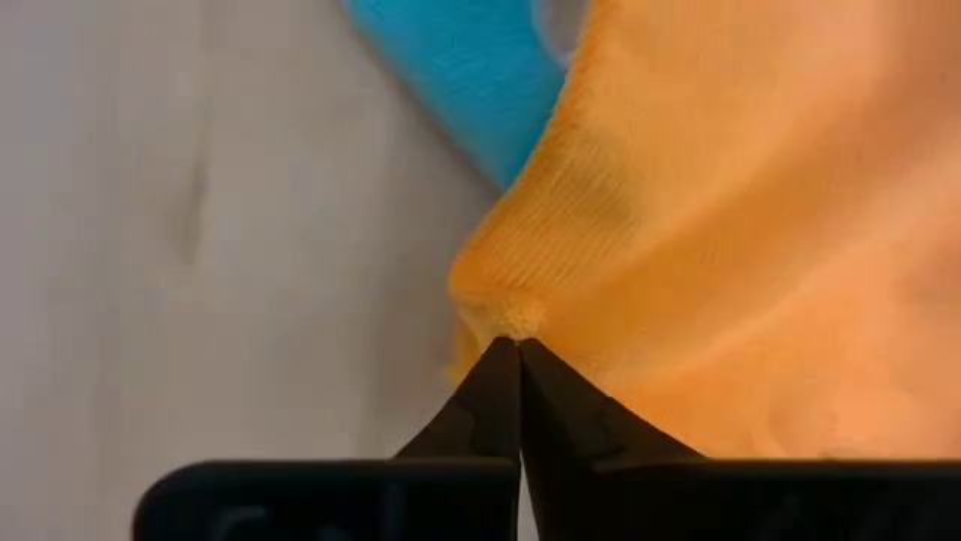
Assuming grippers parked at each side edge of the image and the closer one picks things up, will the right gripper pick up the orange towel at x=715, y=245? yes
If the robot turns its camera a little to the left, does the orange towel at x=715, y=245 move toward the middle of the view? no
